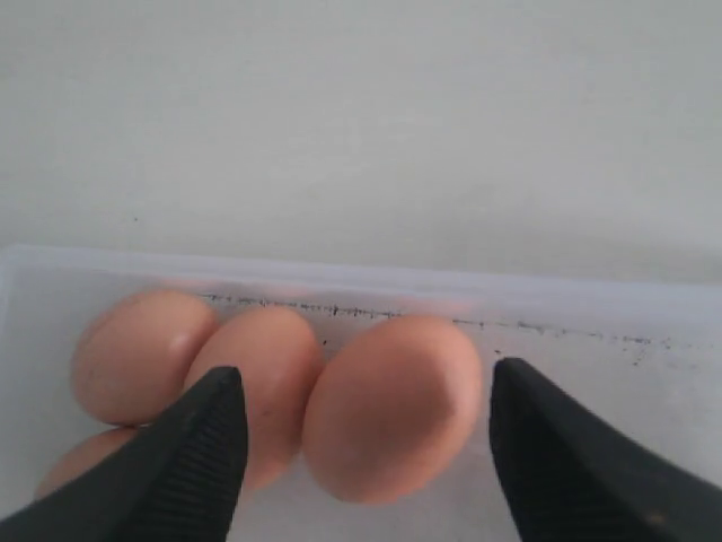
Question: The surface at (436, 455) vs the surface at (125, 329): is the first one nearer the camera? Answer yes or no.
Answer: Yes

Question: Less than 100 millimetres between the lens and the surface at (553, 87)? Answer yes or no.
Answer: No

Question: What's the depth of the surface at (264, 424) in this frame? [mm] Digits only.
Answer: 160

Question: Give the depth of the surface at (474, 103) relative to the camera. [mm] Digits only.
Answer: 202

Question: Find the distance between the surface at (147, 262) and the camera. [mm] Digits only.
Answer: 244

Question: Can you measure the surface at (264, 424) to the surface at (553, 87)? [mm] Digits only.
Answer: 144

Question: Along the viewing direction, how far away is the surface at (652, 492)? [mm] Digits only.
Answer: 69

